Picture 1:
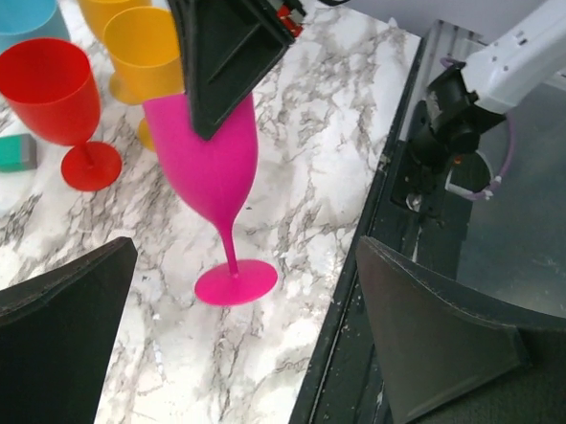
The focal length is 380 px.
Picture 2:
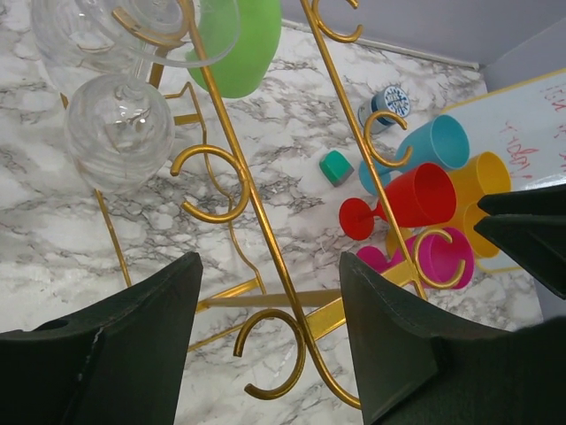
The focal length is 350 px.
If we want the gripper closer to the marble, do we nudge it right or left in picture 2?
Left.
